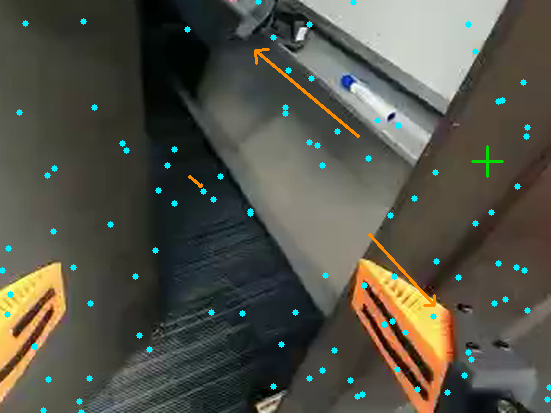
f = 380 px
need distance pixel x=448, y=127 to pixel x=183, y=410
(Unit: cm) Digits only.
91.9
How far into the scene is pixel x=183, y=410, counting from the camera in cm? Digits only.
90.8
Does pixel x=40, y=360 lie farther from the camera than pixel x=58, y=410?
No
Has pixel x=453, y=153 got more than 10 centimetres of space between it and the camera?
Yes
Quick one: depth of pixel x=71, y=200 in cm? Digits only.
47.9
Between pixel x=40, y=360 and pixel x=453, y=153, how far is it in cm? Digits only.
70.1
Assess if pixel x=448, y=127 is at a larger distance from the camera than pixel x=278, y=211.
No
